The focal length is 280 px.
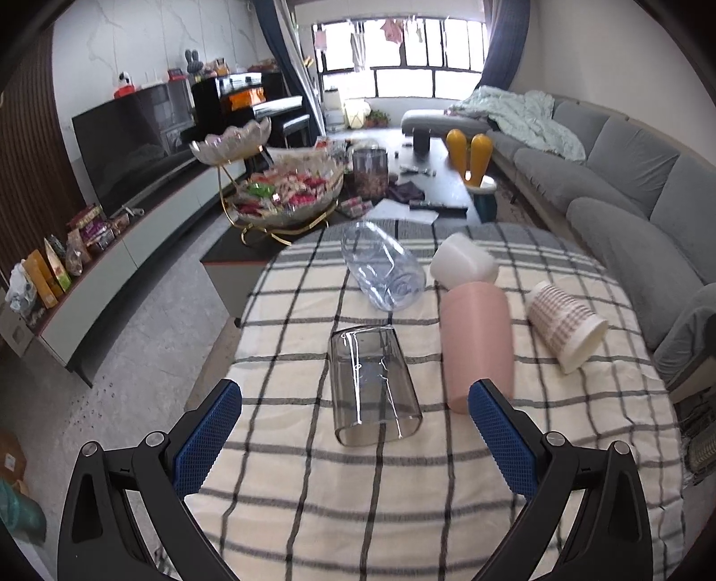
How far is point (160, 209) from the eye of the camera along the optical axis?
1.21 meters

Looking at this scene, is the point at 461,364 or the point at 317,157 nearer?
the point at 461,364

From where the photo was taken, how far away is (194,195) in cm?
147.3

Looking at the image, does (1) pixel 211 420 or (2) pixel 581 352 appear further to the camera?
(2) pixel 581 352

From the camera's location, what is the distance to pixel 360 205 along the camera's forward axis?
0.68m

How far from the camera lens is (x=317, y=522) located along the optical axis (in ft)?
0.55

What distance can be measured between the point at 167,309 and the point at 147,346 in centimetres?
23.1

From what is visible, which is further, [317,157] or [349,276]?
[317,157]

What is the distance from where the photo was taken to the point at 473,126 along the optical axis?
1.77 m

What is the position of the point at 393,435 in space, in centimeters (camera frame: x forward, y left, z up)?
(21.9, -3.4, -11.5)

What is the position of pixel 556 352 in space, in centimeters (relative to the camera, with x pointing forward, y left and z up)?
(22.6, -21.1, -5.1)

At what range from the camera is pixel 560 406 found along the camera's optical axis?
20.7 centimetres

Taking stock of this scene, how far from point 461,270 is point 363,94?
15.113 feet

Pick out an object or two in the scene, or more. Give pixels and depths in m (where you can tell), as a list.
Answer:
- smoky clear cup [374,387]
- clear bluish cup [383,266]
- checked cloth [313,483]: 0.192 m
- pink cup [477,344]: 0.209 m
- TV [130,143]
- white cup [466,264]: 0.288 m

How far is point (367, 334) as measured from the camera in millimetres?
290

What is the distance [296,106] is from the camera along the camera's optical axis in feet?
7.71

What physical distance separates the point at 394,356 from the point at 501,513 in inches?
7.28

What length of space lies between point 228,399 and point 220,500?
0.577ft
